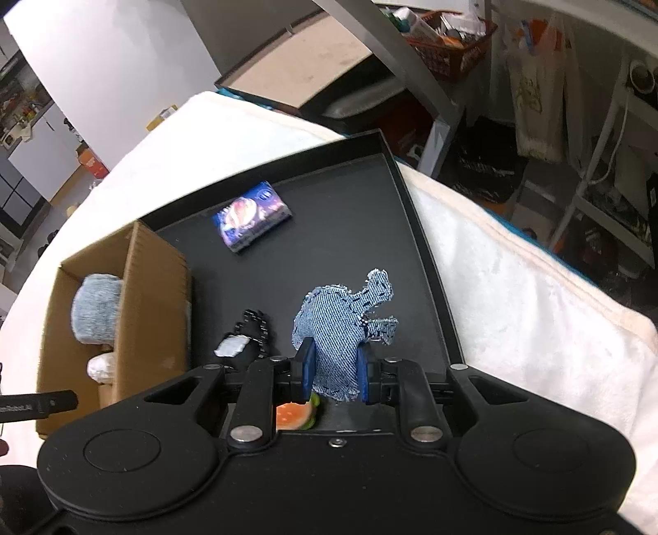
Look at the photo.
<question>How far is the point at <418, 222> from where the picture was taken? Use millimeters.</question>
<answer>236 millimeters.</answer>
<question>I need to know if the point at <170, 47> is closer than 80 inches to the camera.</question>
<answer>Yes.</answer>
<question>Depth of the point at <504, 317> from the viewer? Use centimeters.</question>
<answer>20.5 centimeters.</answer>
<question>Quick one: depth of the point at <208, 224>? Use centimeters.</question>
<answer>33.1 centimeters.</answer>
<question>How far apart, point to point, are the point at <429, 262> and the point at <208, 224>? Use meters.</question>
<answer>0.248 meters.</answer>
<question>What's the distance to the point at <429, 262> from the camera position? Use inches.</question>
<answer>8.9 inches.</answer>
